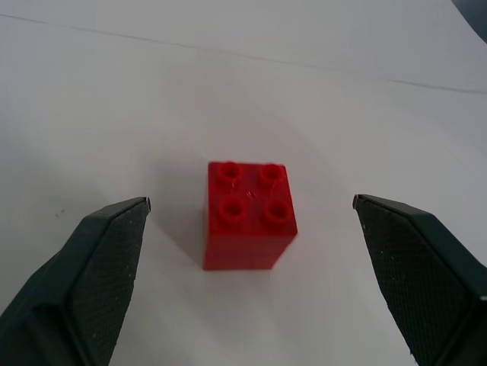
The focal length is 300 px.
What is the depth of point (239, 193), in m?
0.108
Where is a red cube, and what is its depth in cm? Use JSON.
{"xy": [251, 220], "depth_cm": 10.4}
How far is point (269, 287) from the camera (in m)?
0.125
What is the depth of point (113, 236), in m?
0.072
